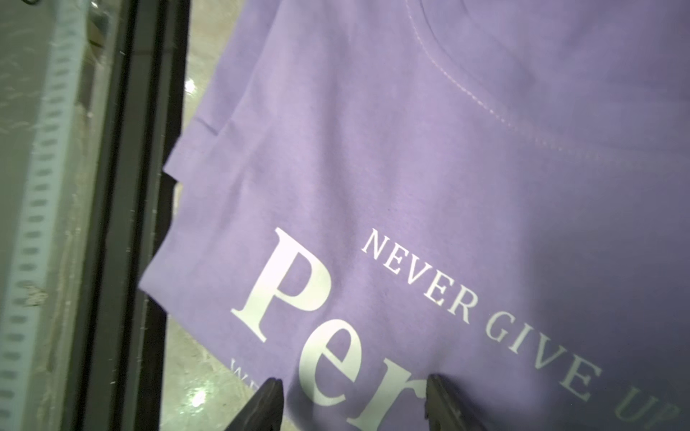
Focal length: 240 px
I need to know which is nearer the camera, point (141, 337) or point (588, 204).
point (588, 204)
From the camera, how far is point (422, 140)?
9.9 cm
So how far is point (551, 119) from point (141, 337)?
22.3 cm
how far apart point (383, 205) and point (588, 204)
7.2 cm
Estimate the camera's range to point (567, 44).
8.8 cm
